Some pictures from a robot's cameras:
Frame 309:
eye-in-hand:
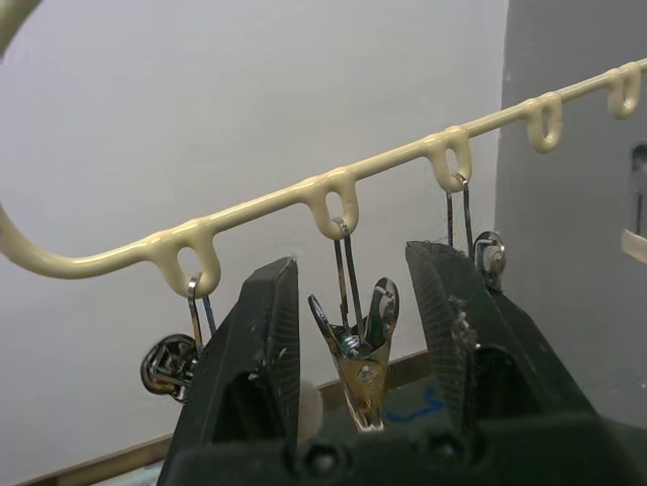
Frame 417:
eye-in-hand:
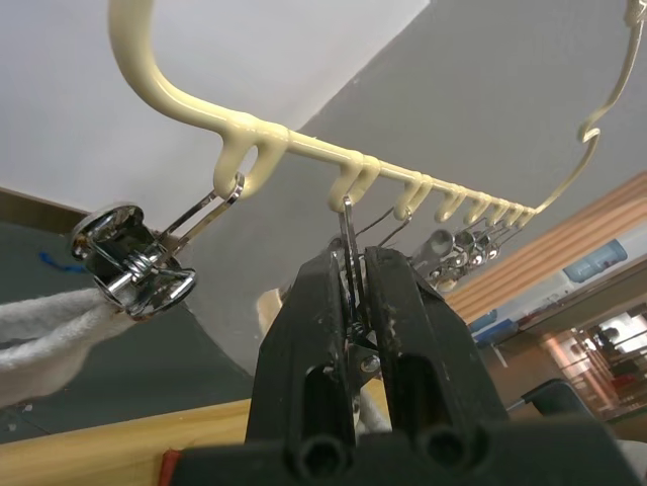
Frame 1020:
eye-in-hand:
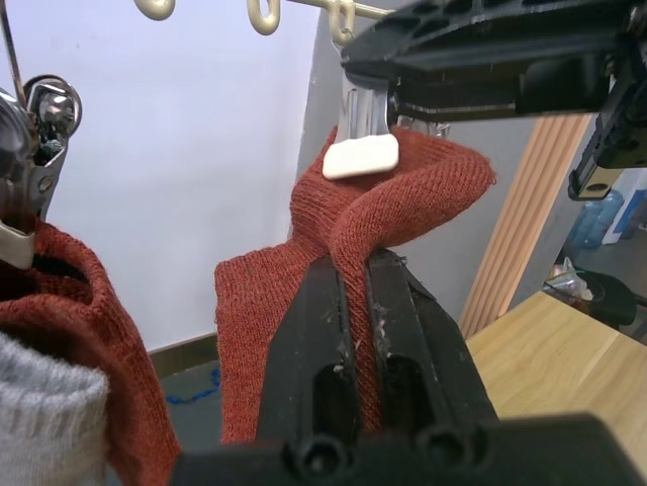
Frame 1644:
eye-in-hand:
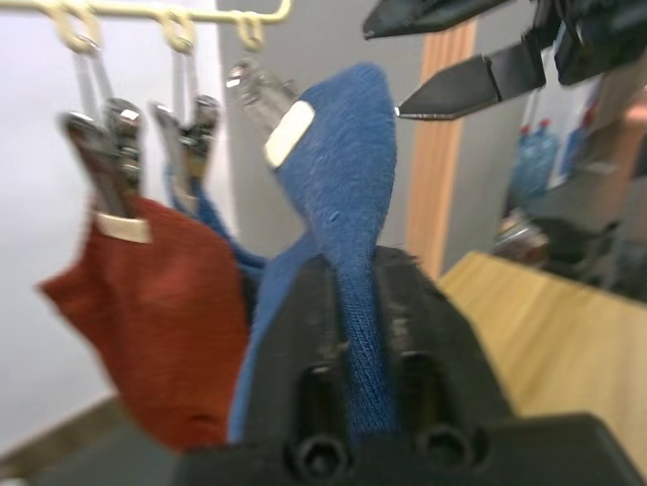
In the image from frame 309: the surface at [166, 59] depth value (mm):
648
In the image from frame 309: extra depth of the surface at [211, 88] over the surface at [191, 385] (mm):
614
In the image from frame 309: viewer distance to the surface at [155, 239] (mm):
93
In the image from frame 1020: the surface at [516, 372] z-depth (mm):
432
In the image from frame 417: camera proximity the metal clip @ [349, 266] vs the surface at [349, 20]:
metal clip @ [349, 266]
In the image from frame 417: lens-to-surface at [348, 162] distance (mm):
108
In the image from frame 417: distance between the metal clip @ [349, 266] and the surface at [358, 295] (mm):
9
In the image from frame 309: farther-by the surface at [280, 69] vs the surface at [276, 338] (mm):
630
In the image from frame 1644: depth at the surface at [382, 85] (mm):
116
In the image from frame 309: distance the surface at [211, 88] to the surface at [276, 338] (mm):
694
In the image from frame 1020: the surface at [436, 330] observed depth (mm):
71
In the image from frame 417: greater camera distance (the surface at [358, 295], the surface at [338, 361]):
surface at [358, 295]
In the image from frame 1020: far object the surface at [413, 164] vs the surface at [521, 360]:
surface at [521, 360]
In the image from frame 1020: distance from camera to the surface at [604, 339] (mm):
517
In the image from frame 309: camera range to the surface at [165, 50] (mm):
644
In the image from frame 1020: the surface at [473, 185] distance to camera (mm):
94
